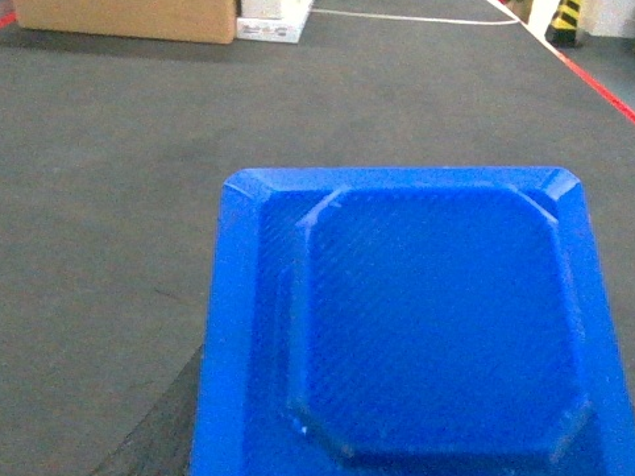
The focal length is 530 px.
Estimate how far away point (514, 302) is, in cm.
6.4
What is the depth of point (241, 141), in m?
0.789
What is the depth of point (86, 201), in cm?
62.8
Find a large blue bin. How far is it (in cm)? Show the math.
Pixel: (357, 367)
Edges: (206, 337), (614, 337)
Size in the image = 614 - 206 = 408 px
Physical size ≈ 5.0 cm
Depth = focal length × physical size / size in the image = 530 × 5.0 / 408 = 6.5 cm
